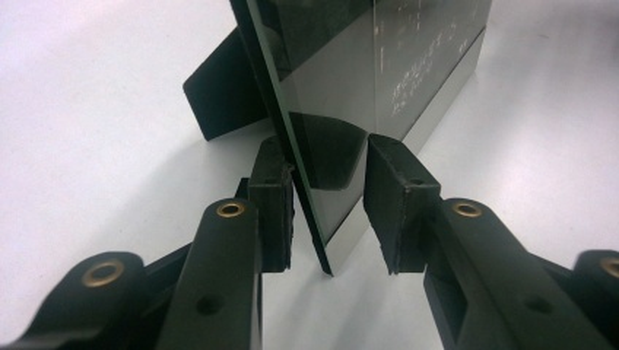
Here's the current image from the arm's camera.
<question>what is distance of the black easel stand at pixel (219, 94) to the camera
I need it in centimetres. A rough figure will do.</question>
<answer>15cm</answer>
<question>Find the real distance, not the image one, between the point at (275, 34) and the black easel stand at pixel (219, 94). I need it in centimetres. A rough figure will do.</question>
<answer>10cm</answer>
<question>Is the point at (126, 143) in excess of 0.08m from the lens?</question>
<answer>Yes</answer>
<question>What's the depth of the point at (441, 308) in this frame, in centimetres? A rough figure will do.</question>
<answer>7cm</answer>
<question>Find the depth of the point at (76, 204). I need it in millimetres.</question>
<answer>148mm</answer>
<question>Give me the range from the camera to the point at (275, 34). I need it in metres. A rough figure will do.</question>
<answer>0.06m</answer>
